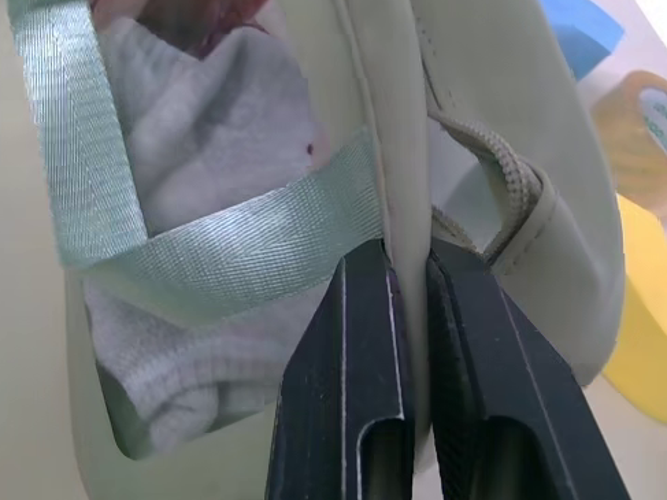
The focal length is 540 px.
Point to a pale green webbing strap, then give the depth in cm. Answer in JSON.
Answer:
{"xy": [210, 239], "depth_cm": 11.5}

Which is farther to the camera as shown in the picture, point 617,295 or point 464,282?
point 617,295

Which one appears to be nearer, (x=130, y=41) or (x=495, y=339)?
(x=495, y=339)

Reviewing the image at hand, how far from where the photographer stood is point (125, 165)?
0.475 ft

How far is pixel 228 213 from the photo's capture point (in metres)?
0.114

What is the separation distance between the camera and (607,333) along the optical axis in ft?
0.350

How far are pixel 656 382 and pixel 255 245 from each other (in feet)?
0.851

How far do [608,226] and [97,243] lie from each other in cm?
11.7

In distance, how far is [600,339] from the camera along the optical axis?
0.347 feet

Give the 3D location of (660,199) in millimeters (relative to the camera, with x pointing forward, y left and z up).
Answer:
(359, -223, 35)

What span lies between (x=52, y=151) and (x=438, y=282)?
0.118 metres

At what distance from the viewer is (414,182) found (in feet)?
0.279

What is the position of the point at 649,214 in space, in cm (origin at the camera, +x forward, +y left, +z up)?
(30.3, -18.1, 2.0)

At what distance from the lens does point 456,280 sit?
2.93 inches

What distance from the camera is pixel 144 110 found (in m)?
0.157

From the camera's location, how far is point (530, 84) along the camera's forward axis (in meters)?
0.115

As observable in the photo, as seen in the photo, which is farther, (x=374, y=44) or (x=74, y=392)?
(x=74, y=392)

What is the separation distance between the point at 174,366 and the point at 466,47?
0.105m
